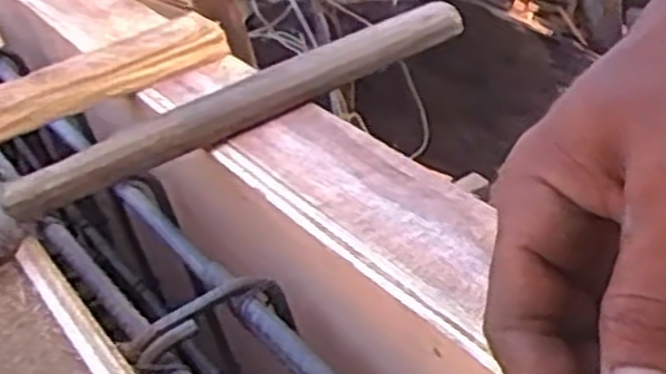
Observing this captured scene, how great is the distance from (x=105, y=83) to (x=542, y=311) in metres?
0.409

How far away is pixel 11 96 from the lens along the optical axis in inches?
22.12

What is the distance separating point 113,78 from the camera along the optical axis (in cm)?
57.9

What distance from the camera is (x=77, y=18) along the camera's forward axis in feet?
2.426

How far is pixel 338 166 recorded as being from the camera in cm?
45.4

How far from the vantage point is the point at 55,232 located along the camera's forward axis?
53.0 cm

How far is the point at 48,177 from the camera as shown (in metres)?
0.453

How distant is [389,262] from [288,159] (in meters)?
0.116

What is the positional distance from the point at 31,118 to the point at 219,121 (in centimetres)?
13.4

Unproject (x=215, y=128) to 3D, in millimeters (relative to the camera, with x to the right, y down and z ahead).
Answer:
(-60, -31, 495)

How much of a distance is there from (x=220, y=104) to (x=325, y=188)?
3.75 inches

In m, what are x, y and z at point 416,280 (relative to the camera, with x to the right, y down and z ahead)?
(0.035, 0.038, 0.361)

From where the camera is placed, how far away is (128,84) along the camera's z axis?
1.916 ft

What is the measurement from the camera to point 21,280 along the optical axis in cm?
43.2

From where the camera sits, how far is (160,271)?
0.748 meters

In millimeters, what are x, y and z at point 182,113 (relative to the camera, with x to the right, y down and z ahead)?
(-77, -39, 489)

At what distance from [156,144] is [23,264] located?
0.086 metres

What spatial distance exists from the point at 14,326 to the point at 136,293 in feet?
1.261
